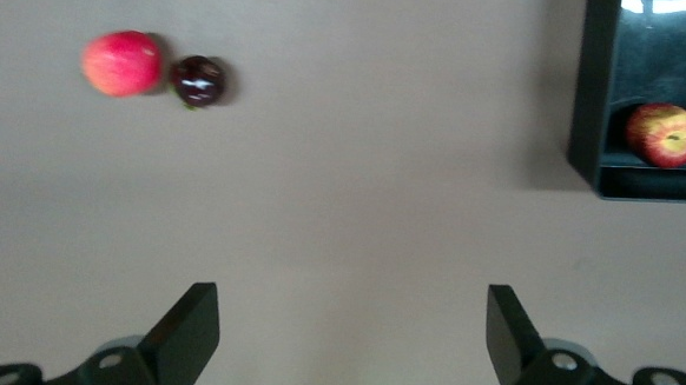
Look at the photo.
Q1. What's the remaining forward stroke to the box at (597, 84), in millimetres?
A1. 333 millimetres

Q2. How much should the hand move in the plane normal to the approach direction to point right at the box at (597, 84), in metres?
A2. Right: 0.241 metres, then up: 0.089 metres

